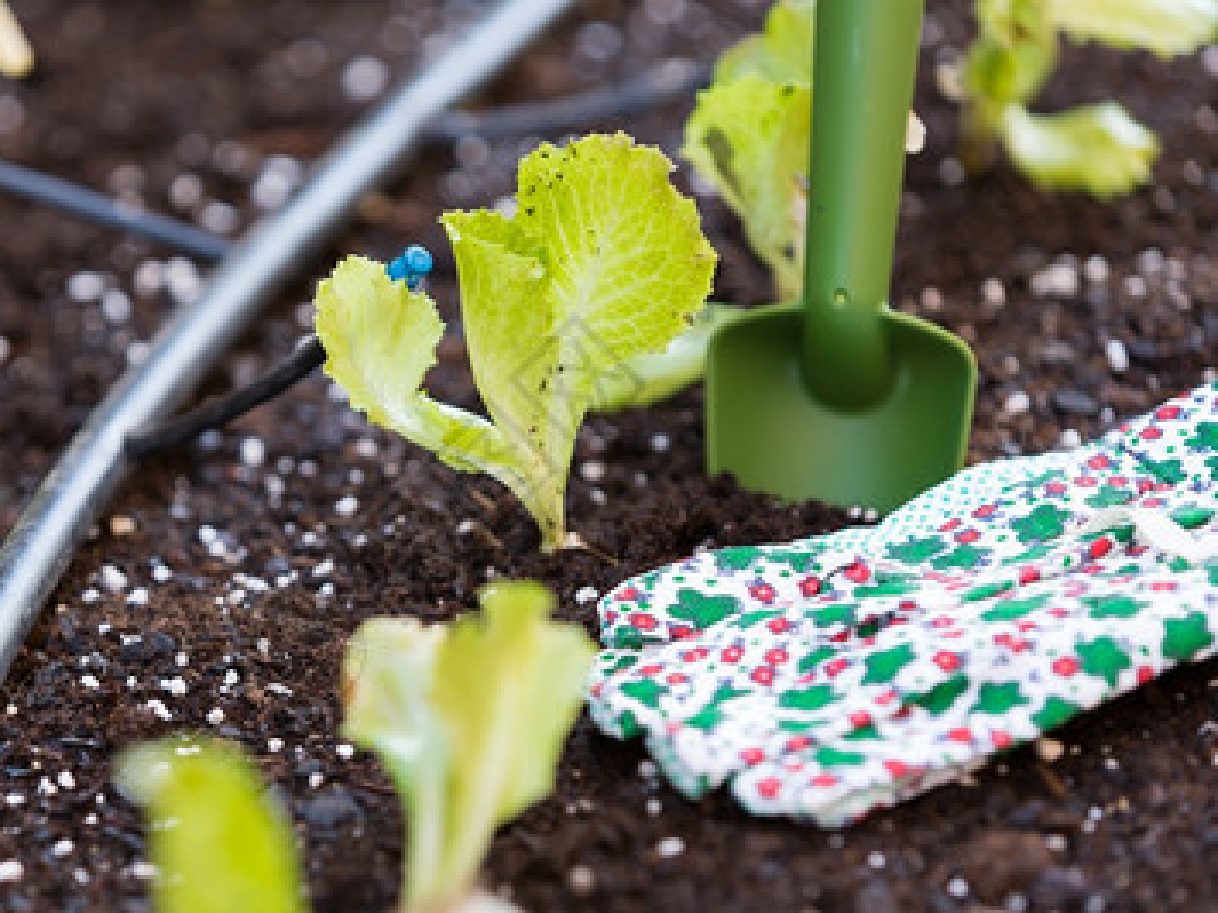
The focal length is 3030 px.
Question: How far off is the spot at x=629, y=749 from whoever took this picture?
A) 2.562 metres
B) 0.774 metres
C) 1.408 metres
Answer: B) 0.774 metres

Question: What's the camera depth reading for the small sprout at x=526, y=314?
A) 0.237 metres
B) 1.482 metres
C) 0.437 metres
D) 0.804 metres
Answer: D) 0.804 metres

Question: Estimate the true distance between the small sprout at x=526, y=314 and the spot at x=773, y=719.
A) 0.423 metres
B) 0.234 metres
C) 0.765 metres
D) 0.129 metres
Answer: D) 0.129 metres

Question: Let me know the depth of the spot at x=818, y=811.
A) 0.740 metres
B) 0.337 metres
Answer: A) 0.740 metres

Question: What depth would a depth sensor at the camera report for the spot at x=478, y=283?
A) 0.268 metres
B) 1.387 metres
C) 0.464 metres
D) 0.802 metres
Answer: D) 0.802 metres

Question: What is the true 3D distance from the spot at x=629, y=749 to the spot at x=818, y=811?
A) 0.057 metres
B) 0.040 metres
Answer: A) 0.057 metres

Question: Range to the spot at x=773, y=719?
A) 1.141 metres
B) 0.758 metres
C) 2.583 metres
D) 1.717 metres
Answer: B) 0.758 metres

